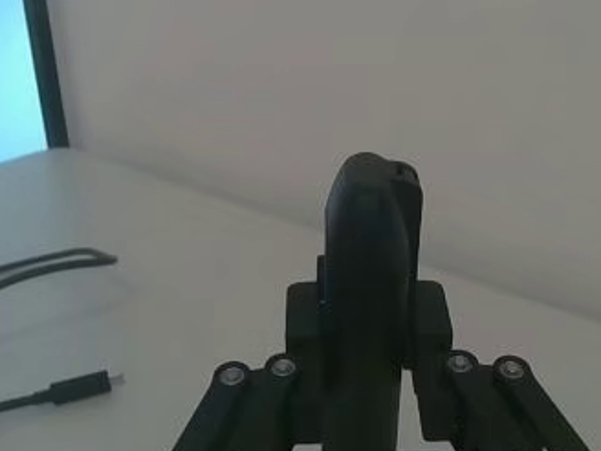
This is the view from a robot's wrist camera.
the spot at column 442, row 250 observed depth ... 512 millimetres
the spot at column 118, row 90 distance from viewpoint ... 721 millimetres
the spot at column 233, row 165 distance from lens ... 636 millimetres
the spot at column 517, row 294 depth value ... 481 millimetres
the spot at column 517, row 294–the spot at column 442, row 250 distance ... 61 millimetres
